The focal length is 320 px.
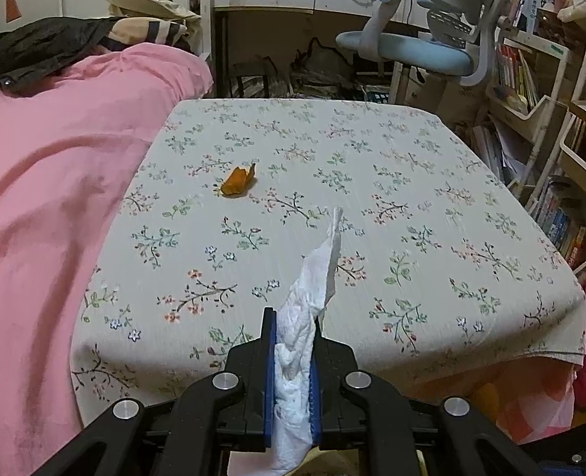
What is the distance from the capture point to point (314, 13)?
1121 mm

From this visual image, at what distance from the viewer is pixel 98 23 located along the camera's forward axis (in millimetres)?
615

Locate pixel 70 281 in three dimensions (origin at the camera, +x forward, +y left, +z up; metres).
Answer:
(0.224, 0.188, -0.038)

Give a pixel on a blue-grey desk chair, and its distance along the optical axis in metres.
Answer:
(434, 33), 0.685 metres

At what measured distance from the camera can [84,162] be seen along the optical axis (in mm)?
299

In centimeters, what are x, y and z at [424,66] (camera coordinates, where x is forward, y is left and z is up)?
(72.3, -35.4, 45.8)

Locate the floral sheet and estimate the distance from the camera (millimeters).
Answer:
(392, 190), 367 millimeters

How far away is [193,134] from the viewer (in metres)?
0.438

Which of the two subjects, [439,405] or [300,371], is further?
[300,371]

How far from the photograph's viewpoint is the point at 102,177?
31.6 cm

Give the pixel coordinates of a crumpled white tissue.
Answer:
[313, 274]

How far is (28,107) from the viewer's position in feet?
1.245

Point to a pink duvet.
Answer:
[0, 221]

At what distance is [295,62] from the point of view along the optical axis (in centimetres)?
159.3

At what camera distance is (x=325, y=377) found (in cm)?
8.0

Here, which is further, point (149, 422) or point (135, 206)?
point (135, 206)

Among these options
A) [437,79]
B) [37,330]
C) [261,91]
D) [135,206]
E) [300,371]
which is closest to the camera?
[300,371]

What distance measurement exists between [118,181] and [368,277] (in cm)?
29.2

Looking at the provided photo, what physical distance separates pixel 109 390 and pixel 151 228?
0.152 metres

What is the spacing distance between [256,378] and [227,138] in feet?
1.330

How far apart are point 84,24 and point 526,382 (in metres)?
1.227
